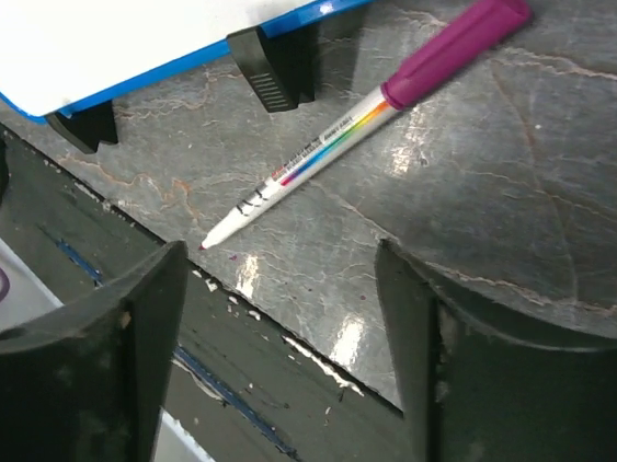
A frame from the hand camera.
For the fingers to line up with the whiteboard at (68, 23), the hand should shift 9 centimeters to the left.
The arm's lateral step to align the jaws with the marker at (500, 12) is 6 centimeters to the right.
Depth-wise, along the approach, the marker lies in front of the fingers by 3 centimeters.
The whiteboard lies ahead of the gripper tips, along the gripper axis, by 9 centimeters.
